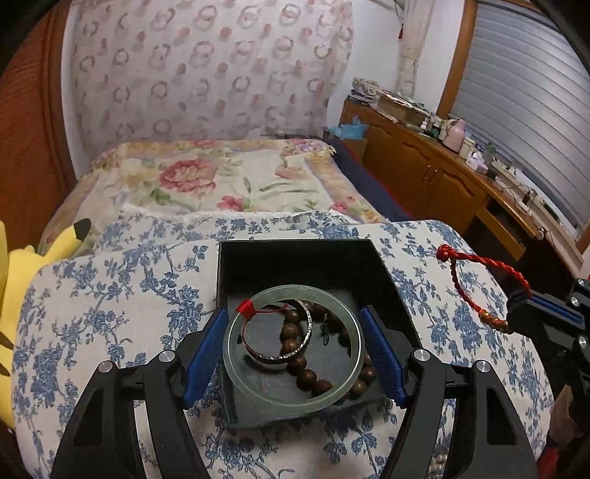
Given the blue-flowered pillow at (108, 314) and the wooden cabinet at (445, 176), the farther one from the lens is the wooden cabinet.
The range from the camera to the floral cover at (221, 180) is 85.6 cm.
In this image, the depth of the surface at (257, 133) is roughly 184.0 cm.
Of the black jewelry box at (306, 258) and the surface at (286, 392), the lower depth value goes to the surface at (286, 392).
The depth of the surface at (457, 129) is 113.9 cm.
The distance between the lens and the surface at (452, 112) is 132.5 cm.
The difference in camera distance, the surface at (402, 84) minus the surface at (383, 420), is 136.8 cm.
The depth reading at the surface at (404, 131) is 135.0 cm.
